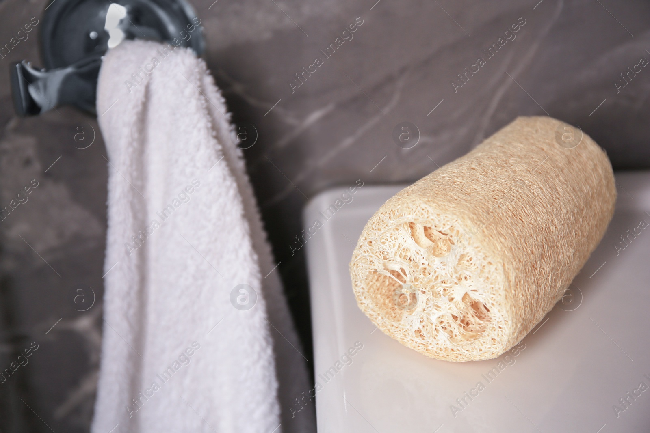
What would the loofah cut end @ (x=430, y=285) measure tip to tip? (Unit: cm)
7.2 centimetres.
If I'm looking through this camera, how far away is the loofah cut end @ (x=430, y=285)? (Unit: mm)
221 millimetres.
